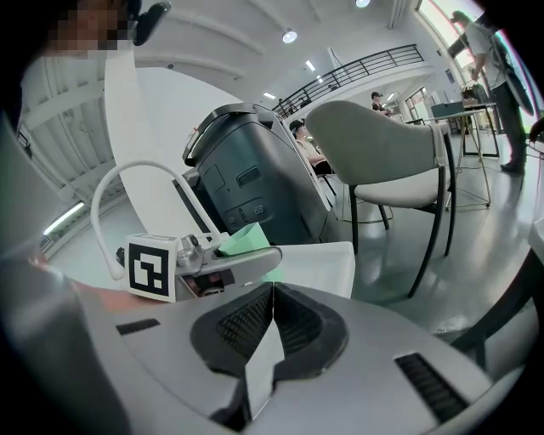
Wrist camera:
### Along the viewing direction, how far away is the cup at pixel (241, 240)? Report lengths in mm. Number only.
151

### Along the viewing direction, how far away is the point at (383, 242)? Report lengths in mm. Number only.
687

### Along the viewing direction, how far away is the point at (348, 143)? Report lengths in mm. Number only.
300

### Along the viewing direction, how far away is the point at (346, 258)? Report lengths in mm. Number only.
183

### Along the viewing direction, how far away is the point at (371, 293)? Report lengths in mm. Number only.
489

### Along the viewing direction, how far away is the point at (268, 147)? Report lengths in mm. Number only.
504

